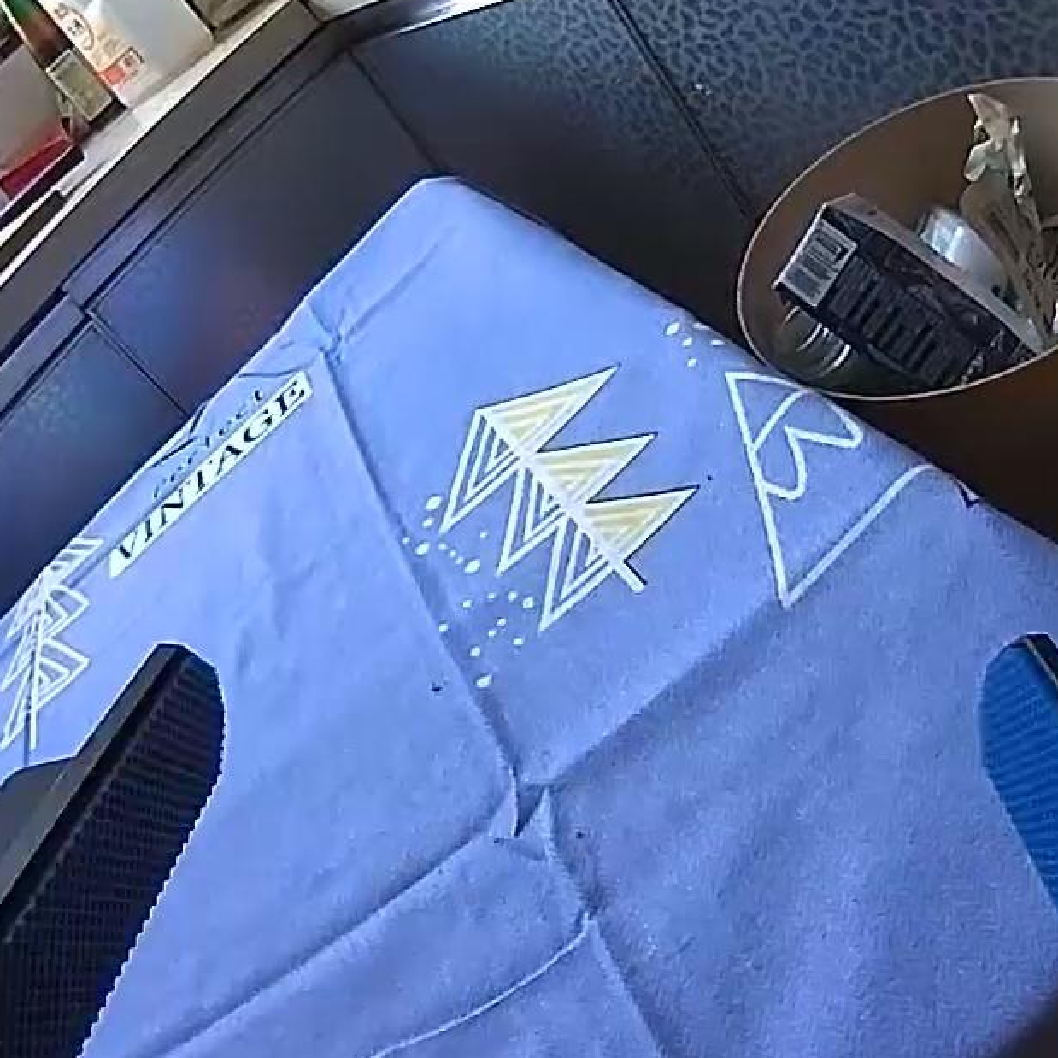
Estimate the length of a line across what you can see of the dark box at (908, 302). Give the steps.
Physical size ≈ 5.0 cm
Edge pixels: (865, 359), (941, 260)
Size in pixels = √((941 − 865)² + (359 − 260)²) = 125 px
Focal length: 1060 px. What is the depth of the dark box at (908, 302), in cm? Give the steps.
Depth = focal length × physical size / size in pixels = 1060 × 5.0 / 125 = 42.4 cm
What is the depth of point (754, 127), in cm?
75.7
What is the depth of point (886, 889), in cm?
23.2
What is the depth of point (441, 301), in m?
0.555
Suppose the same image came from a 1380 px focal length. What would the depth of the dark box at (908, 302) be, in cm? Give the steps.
Depth = focal length × physical size / size in pixels = 1380 × 5.0 / 125 = 55.2 cm
